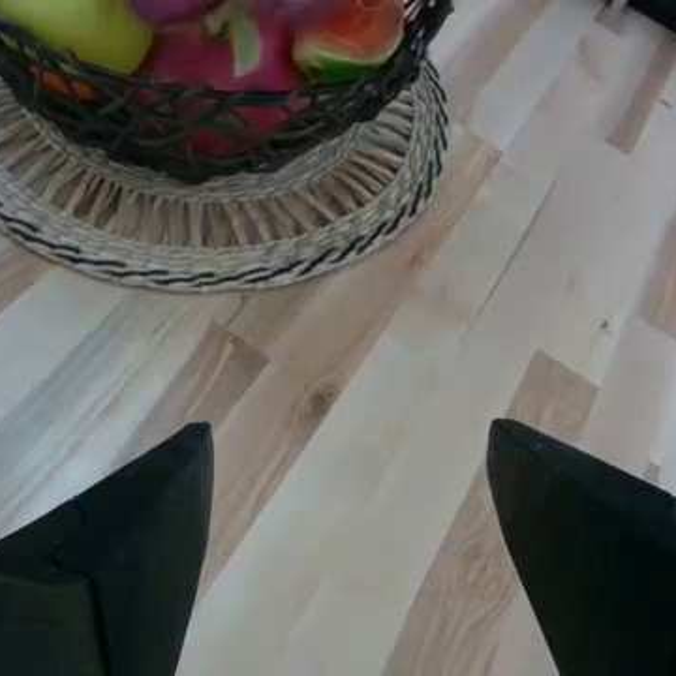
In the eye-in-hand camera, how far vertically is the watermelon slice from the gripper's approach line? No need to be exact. up: 9 cm
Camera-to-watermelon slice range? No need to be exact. roughly 28 cm
